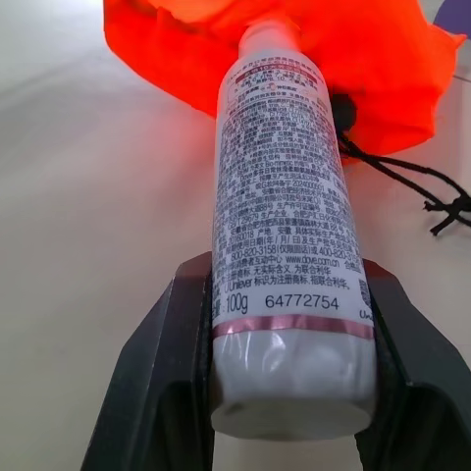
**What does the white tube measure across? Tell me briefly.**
Measured across, the white tube comes to 27 mm.

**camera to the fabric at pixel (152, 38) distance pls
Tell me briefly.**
Measured from the camera, the fabric at pixel (152, 38) is 165 mm away.

